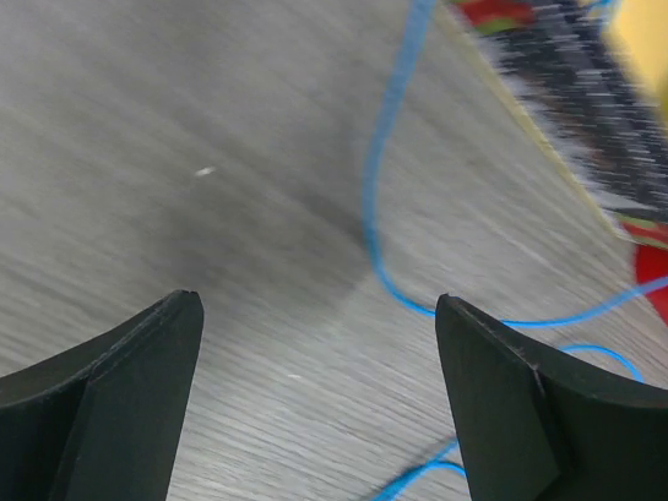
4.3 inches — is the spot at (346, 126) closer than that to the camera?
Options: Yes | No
No
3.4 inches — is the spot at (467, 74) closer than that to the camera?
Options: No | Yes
No
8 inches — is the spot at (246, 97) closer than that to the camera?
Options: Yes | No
Yes
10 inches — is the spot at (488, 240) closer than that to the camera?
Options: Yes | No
Yes
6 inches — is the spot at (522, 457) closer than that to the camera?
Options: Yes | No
Yes
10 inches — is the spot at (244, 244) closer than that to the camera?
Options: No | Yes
Yes
